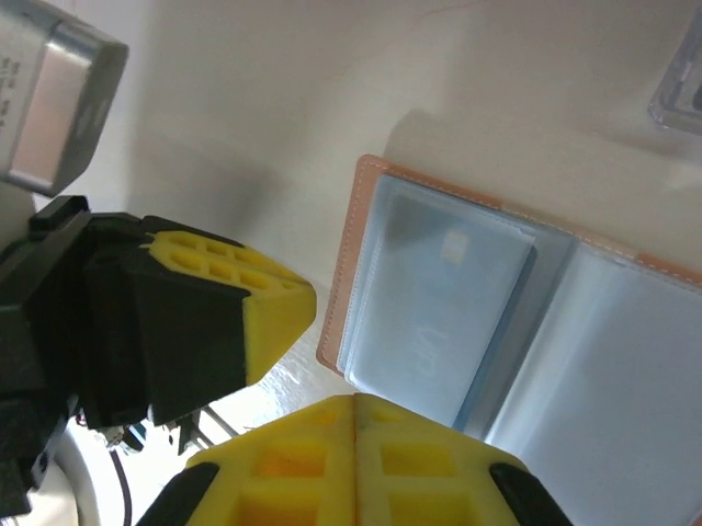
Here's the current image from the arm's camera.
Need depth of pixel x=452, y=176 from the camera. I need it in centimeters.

Its depth is about 16 cm.

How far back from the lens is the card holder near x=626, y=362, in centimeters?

Maybe 13 cm.

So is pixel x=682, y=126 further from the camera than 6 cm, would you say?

yes

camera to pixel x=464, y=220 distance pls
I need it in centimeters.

15 cm or so.

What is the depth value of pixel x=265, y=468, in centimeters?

Roughly 7 cm.

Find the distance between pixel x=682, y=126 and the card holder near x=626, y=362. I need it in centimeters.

Approximately 7 cm.

